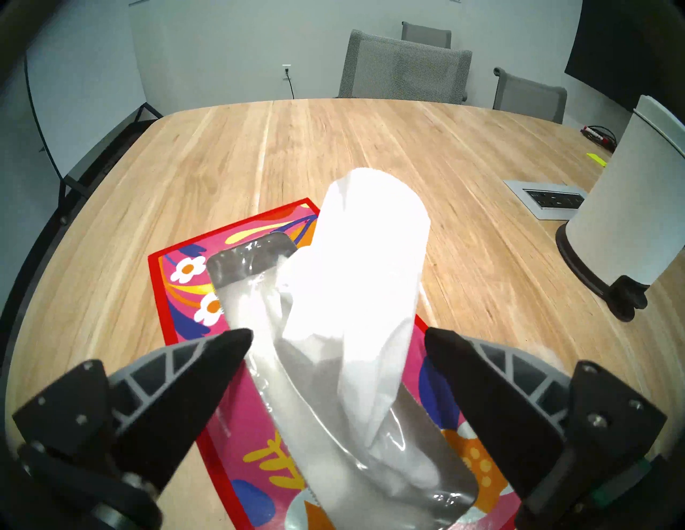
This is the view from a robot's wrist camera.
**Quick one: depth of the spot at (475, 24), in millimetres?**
1834

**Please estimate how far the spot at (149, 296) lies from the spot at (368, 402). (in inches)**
11.2

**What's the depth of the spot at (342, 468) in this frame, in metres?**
0.090

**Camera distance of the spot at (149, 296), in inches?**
10.5

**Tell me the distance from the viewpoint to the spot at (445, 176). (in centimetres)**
47.8

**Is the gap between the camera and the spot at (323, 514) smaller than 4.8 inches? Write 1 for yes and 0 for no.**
1

